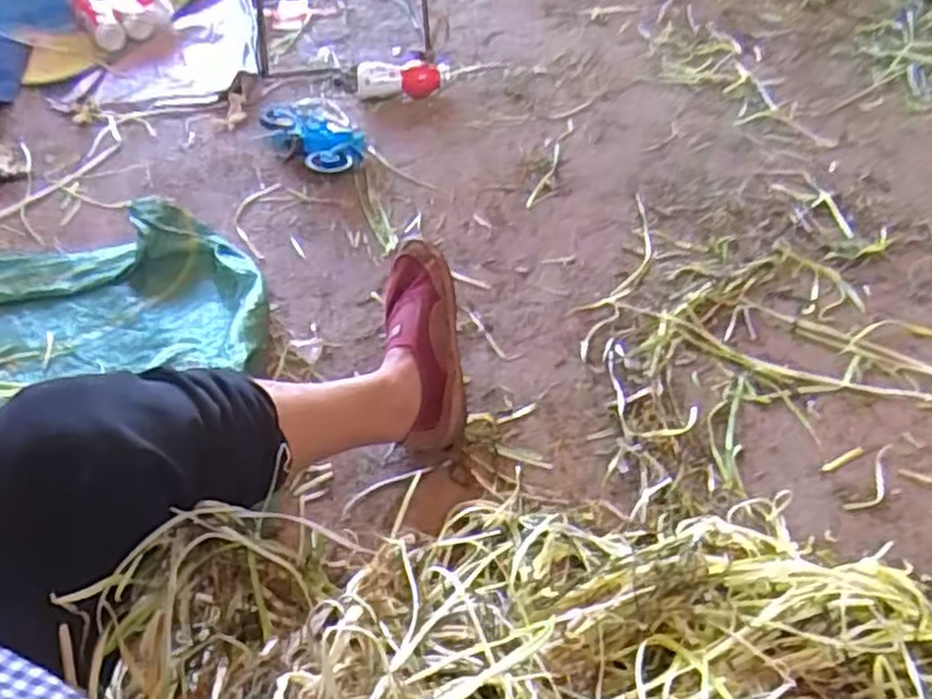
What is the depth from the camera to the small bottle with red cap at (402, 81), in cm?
126.0
